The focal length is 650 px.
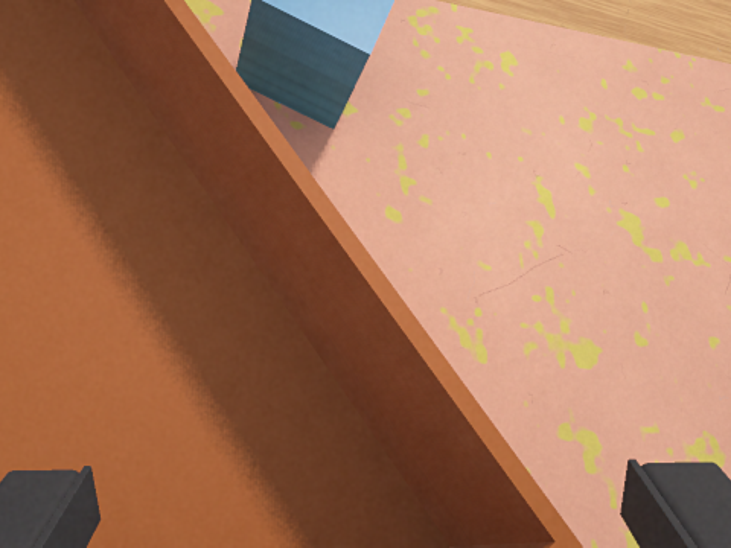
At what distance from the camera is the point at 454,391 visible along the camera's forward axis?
113 mm

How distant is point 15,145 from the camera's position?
0.145 m

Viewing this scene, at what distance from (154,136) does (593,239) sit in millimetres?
127

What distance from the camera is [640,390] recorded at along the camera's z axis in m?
0.179

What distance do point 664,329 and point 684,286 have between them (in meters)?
0.018

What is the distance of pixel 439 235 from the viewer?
0.178m

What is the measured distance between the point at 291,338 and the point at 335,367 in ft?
0.041

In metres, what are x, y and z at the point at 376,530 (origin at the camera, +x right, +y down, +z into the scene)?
(0.002, 0.055, 0.138)

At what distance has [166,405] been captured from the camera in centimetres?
13.4

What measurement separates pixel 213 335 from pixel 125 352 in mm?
19

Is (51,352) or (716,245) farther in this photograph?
(716,245)

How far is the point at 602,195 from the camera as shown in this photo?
20.4 cm

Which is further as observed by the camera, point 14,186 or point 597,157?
point 597,157

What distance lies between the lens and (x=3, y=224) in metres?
0.137

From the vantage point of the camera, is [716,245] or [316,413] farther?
[716,245]

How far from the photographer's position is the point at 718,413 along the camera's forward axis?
0.185m

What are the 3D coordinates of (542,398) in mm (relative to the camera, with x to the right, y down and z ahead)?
(45, 32, 168)
